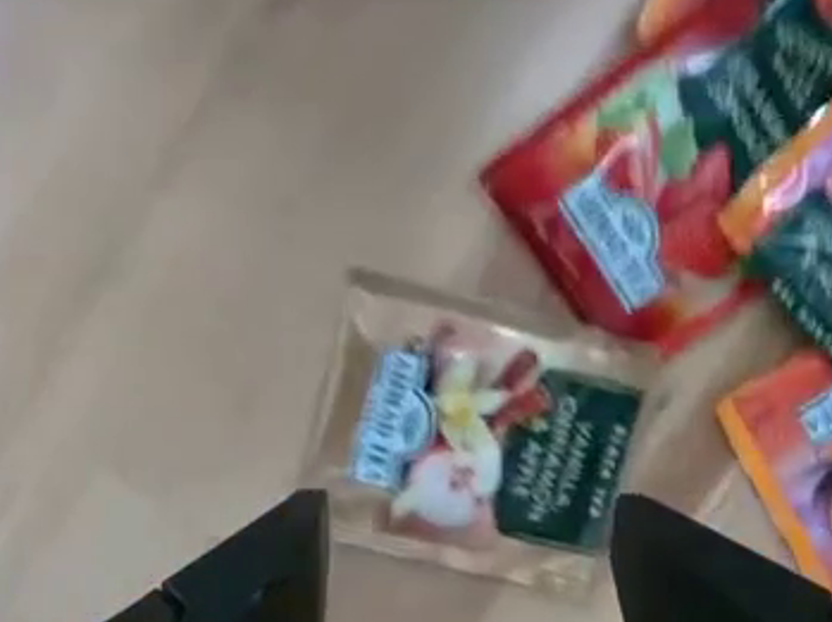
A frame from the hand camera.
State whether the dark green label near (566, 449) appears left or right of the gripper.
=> The answer is right.
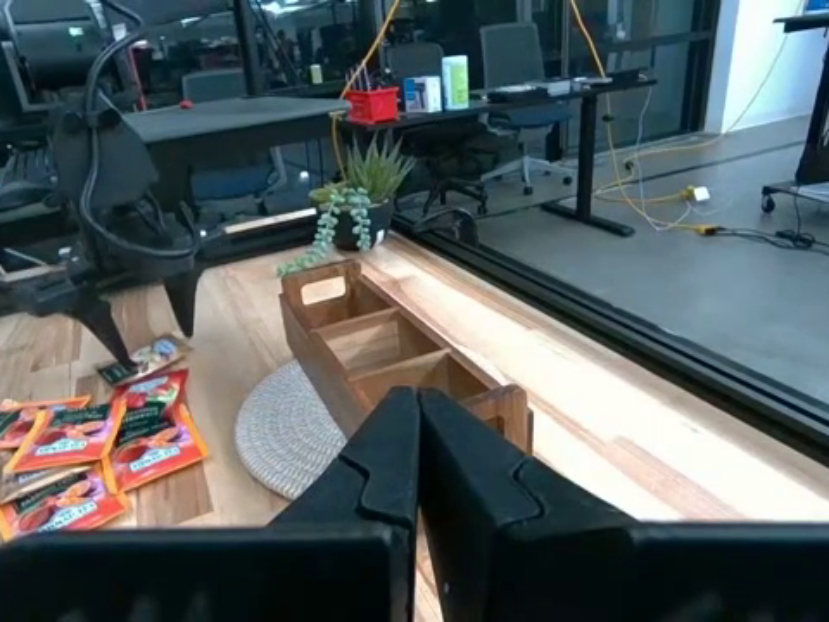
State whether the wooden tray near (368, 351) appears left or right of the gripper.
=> The answer is left.
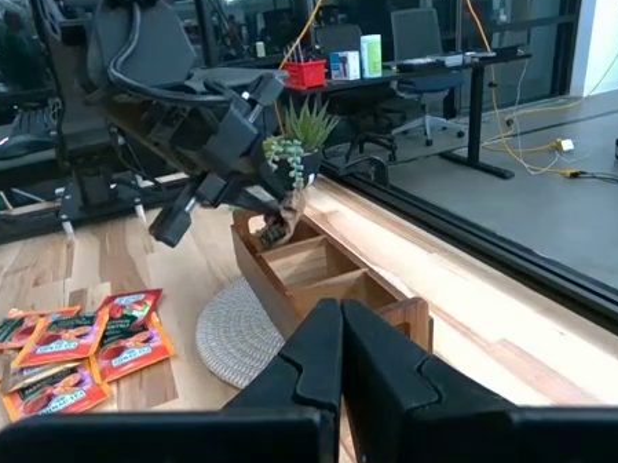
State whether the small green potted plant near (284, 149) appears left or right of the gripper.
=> The answer is left.
